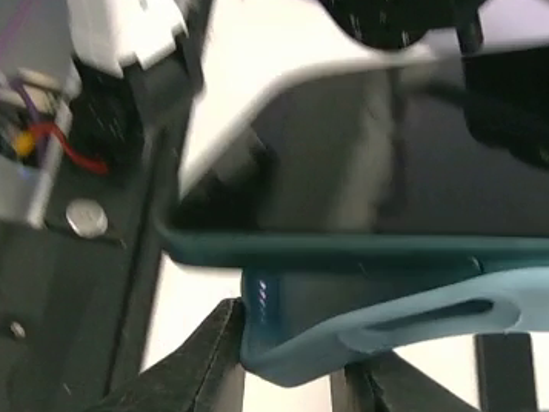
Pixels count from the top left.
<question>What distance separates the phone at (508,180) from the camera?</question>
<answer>3.2 inches</answer>
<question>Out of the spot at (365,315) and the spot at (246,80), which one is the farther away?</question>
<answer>The spot at (246,80)</answer>
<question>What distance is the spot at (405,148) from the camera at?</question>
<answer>3.9 inches</answer>
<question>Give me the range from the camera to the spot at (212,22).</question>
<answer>25.2 inches</answer>
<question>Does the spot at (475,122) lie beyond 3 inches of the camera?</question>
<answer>Yes</answer>
